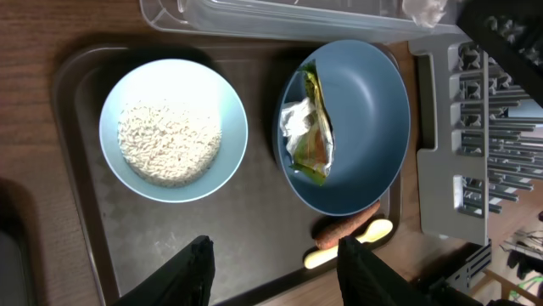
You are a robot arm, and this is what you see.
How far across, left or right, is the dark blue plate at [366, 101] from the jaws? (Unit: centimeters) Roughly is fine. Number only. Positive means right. 13
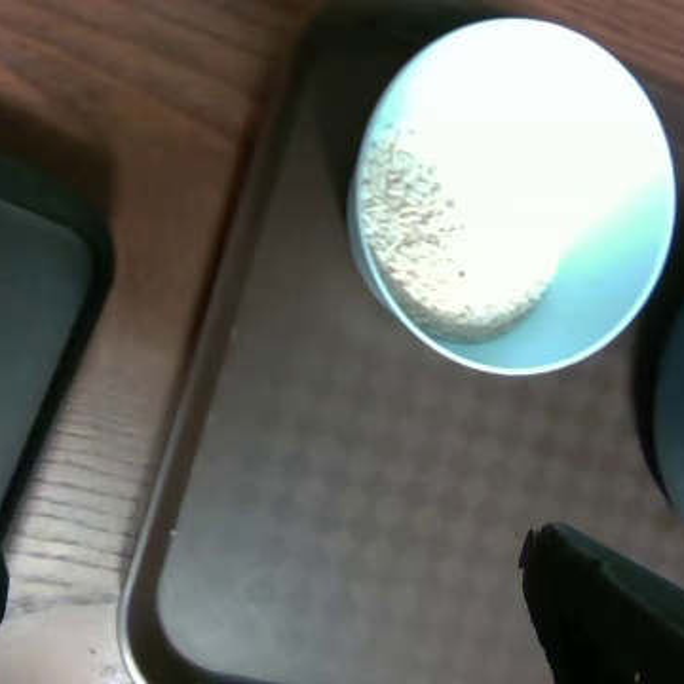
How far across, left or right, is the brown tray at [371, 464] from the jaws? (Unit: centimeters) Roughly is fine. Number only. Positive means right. 5
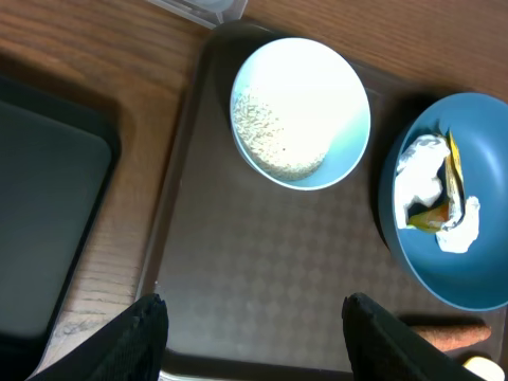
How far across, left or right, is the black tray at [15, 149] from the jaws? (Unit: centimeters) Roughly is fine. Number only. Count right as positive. -17
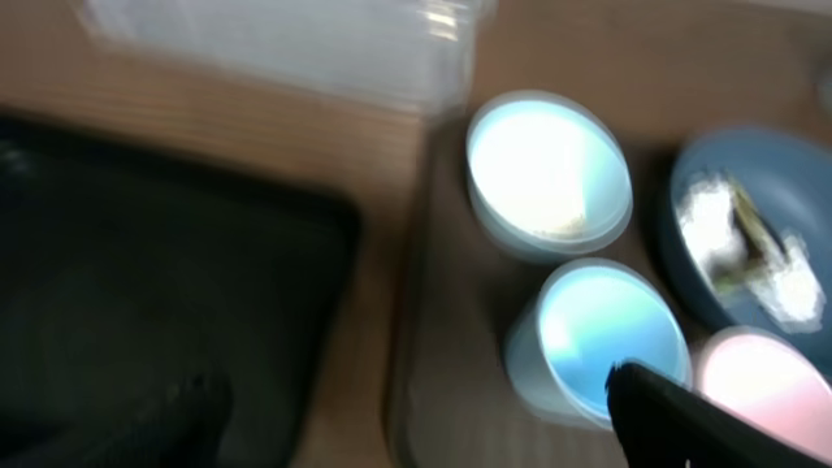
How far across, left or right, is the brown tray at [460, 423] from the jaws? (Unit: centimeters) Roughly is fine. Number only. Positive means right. 3
